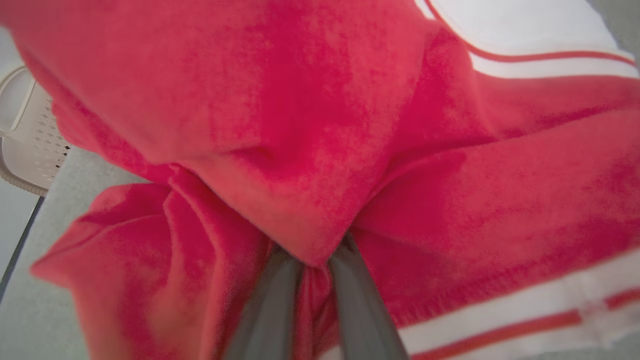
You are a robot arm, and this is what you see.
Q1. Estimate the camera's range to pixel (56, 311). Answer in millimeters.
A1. About 109 mm

